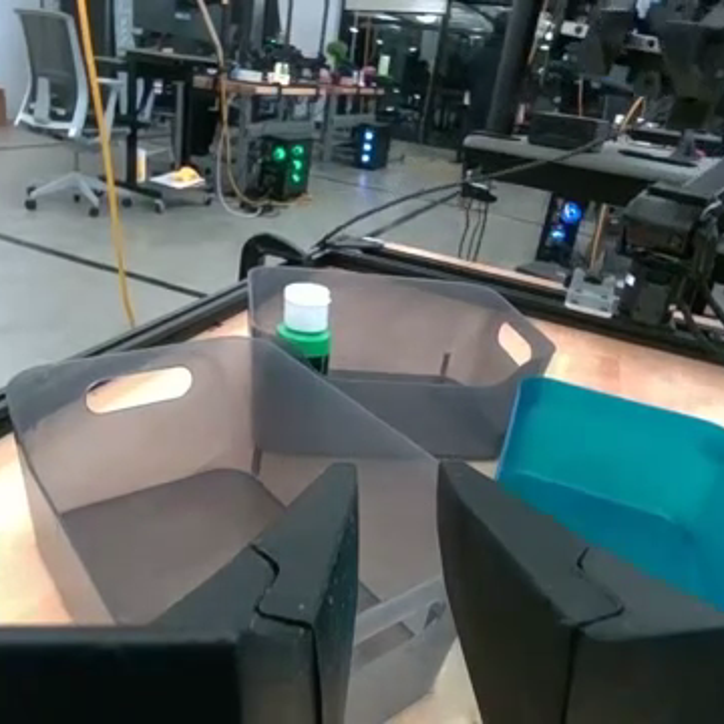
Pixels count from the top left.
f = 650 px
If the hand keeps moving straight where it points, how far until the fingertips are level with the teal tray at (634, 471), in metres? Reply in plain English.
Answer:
The gripper's remaining advance to be level with the teal tray at (634, 471) is 0.264 m.
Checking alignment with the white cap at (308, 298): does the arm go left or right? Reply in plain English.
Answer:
Relative to the end effector, the white cap at (308, 298) falls on the left.
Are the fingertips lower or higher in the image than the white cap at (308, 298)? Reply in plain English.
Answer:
In the image, the fingertips appear lower than the white cap at (308, 298).
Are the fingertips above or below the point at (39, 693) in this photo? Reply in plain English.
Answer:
In the photo, the fingertips are above the point at (39, 693).
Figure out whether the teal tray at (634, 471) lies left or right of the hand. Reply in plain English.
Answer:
Horizontally, the teal tray at (634, 471) is offset from the gripper to the right.
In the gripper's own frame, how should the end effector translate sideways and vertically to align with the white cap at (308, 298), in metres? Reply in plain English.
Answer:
To center the white cap at (308, 298) on the tool axis, the gripper moves 0.026 m to the left and 0.035 m down.
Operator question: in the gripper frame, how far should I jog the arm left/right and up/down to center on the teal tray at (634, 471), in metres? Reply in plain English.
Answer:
Aligning the claw with the teal tray at (634, 471) in gripper coordinates takes 0.177 m to the right and 0.143 m down.
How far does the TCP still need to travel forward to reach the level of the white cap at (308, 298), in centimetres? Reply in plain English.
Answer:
The gripper's remaining advance to be level with the white cap at (308, 298) is 27.5 cm.
